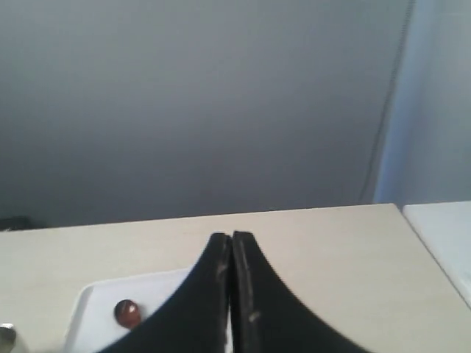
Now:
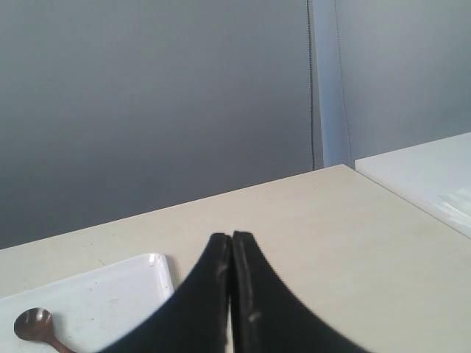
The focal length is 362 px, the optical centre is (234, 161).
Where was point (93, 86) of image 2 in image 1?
[179, 88]
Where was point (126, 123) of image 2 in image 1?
[201, 122]
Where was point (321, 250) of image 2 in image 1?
[352, 301]
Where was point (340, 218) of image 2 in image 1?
[375, 270]
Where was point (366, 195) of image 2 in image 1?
[404, 250]
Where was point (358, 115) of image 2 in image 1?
[420, 141]
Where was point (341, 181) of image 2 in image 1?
[385, 225]
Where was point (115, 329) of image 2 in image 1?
hidden
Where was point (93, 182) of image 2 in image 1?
[166, 166]
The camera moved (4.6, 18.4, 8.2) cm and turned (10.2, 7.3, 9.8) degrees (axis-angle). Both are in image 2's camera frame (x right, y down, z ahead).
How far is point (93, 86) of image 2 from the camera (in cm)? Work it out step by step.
Same point in image 1: (179, 88)
Lens distortion: small
Without the rotation = (179, 88) rotated by (-10.2, -7.3, -9.8) degrees = (126, 166)
Disparity in y = 166 - 86 = 80 px
Pixels from centre = 166 - 161 = 5 px
Depth = (focal length × move down - pixels from centre × move ahead) / disparity = (362 × 18.4 - 5 × 8.2) / 80 = (6660.8 - 41) / 80 = 6619.8 / 80 = 82.7 cm
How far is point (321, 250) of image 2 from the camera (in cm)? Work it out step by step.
Same point in image 1: (352, 301)
Lens distortion: small
Without the rotation = (352, 301) rotated by (-10.2, -7.3, -9.8) degrees = (339, 354)
Disparity in y = 354 - 250 = 104 px
Pixels from centre = 354 - 161 = 193 px
Depth = (focal length × move down - pixels from centre × move ahead) / disparity = (362 × 18.4 - 193 × 8.2) / 104 = (6660.8 - 1582.6) / 104 = 5078.2 / 104 = 48.8 cm
